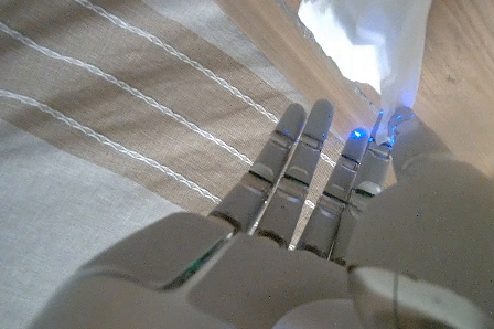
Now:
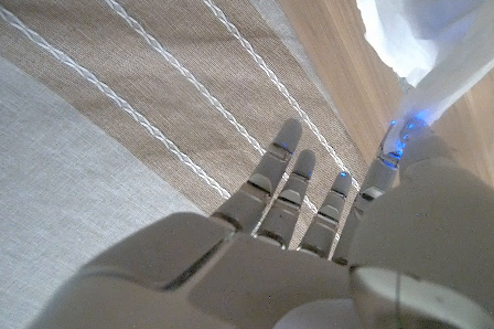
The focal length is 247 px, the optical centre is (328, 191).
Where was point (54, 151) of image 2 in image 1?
[137, 224]
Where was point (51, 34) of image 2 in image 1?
[126, 141]
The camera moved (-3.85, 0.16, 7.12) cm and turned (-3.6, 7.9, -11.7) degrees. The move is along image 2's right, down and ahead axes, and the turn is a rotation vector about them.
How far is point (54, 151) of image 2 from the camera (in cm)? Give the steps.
Match in image 1: (137, 224)
Lens distortion: small
Corrected for the turn = (137, 224) rotated by (3.6, -7.9, 11.7) degrees = (75, 164)
Disparity in x = 75 − 54 = 21 px
Pixels from centre = 75 − 328 = -253 px
Depth = (focal length × move right − pixels from centre × move ahead) / disparity = (247 × (-3.85) − (-253) × 7.12) / 21 = (-950.95 − (-1801.36)) / 21 = 850.41 / 21 = 40.5 cm
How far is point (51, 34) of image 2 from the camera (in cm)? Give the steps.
Match in image 1: (126, 141)
Lens distortion: small, but non-square pixels can throw off triangulation
Estimated depth ≈ 36.0 cm
